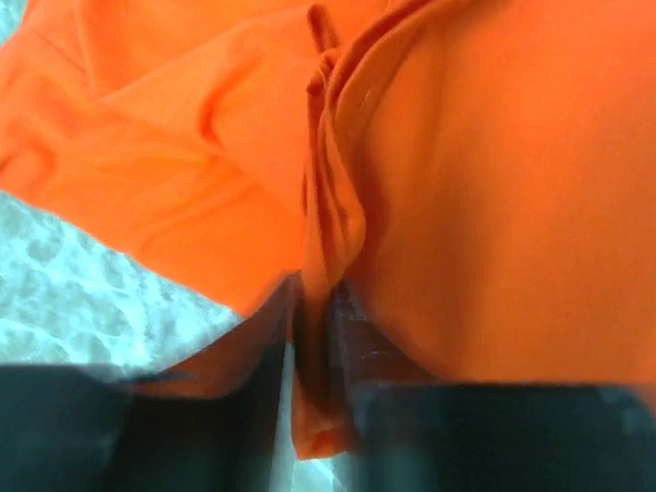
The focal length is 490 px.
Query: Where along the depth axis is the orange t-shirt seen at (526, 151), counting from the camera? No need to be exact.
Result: 6 inches.
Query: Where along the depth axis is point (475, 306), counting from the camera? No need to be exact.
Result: 7 inches.
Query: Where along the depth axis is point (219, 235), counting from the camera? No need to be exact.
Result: 8 inches.
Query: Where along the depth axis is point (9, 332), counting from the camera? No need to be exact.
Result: 10 inches.
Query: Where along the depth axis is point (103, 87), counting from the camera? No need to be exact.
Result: 8 inches.
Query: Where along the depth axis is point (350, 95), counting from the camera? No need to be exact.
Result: 6 inches.
